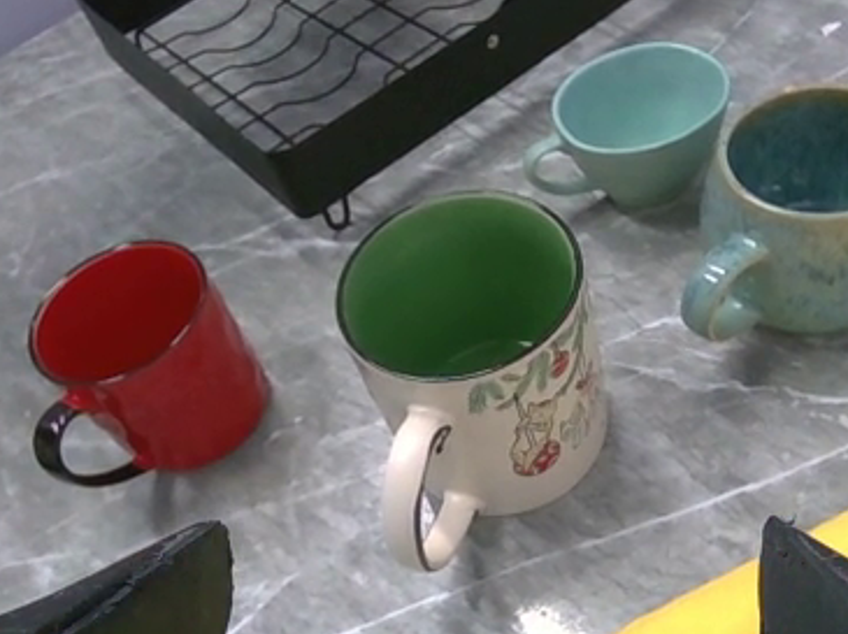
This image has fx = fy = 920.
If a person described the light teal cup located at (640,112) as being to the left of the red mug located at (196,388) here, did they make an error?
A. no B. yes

B

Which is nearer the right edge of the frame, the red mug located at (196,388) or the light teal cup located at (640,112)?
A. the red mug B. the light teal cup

B

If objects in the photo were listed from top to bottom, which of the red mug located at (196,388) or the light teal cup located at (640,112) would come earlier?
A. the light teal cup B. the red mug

A

